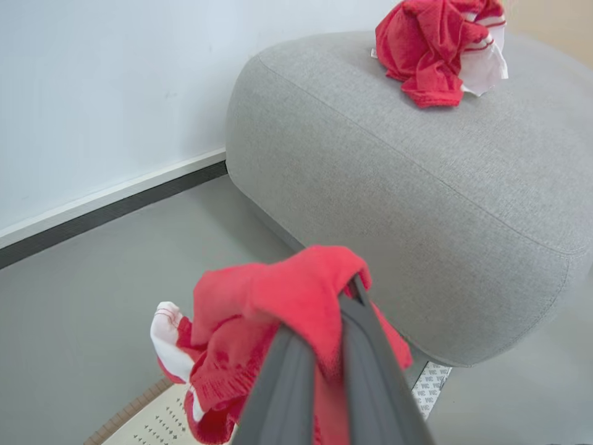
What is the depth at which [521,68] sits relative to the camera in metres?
0.499

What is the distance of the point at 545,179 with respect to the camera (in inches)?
12.37

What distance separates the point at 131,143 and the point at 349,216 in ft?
1.356

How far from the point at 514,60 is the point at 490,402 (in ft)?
2.041

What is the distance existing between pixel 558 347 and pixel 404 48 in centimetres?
65.7

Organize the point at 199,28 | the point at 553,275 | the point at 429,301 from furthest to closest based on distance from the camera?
the point at 199,28, the point at 429,301, the point at 553,275

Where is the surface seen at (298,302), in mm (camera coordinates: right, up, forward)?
(1, -21, 78)

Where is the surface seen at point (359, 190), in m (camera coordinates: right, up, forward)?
(0.079, 0.040, 0.372)

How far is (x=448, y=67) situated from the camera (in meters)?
0.361

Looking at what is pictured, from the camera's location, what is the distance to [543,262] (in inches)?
11.06

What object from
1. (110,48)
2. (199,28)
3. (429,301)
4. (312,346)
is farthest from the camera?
(199,28)

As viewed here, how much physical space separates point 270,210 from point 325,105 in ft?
0.678

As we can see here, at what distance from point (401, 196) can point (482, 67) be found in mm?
194

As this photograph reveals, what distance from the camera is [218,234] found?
0.631 m

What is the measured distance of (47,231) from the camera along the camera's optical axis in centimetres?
52.9

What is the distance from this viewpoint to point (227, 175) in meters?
0.754

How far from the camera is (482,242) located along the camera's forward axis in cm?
30.0

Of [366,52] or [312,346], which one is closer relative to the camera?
[312,346]

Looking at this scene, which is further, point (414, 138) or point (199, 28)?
point (199, 28)

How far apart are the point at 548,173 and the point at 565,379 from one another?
0.469 meters

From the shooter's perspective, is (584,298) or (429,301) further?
(584,298)

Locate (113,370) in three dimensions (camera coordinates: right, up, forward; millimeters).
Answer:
(-264, -214, 436)

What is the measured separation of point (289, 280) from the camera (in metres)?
0.086
